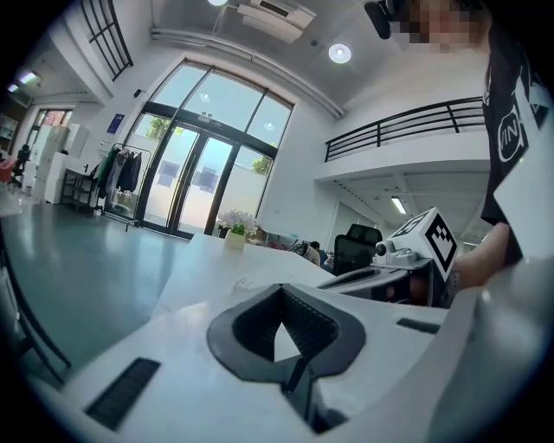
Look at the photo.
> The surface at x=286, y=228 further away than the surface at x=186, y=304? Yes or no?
Yes.
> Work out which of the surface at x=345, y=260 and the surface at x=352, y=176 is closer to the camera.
The surface at x=345, y=260.
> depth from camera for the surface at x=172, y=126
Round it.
2.1 m.
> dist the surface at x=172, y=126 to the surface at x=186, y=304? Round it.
3.7 m.
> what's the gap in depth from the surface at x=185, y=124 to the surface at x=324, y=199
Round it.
1.6 m.
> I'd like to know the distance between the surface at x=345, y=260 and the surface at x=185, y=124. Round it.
3.9 m.
